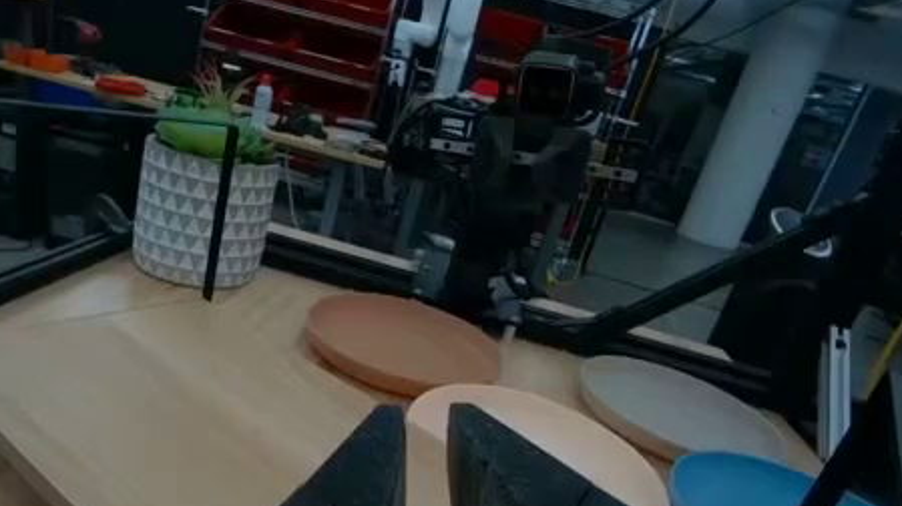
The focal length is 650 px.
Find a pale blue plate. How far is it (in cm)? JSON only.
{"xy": [738, 492], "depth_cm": 48.1}
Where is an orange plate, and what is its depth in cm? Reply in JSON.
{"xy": [412, 350], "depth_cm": 61.6}
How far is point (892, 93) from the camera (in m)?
4.22
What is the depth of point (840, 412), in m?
0.64
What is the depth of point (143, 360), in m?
0.39
